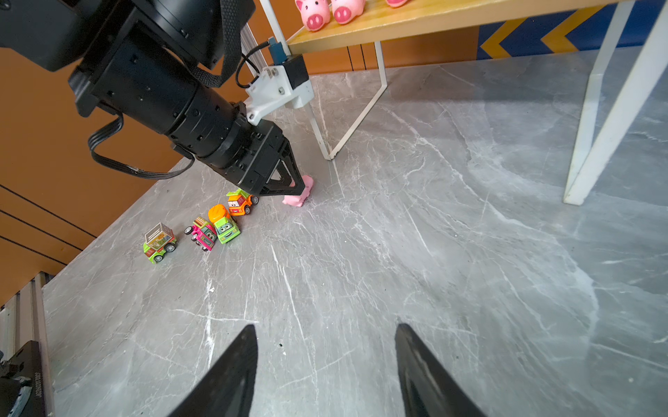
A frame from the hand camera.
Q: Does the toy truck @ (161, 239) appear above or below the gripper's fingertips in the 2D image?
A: In the 2D image, the toy truck @ (161, 239) is above the gripper's fingertips.
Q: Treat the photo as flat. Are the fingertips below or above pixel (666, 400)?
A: In the photo, the fingertips are above pixel (666, 400).
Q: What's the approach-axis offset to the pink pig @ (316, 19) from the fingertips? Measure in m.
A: Close to 0.239 meters.
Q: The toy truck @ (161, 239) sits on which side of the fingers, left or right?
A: For the toy truck @ (161, 239), it's left.
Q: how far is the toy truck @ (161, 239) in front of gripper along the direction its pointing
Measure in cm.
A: Approx. 24.4 centimeters.
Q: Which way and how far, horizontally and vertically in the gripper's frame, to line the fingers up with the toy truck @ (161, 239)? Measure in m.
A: It's 0.253 meters left and 0.128 meters down in the gripper's frame.
